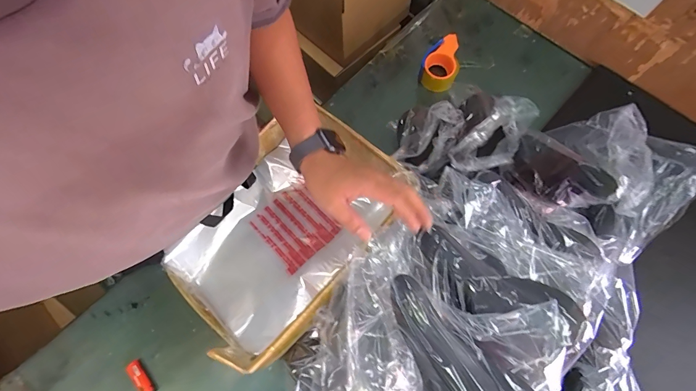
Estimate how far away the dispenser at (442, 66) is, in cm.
87.7
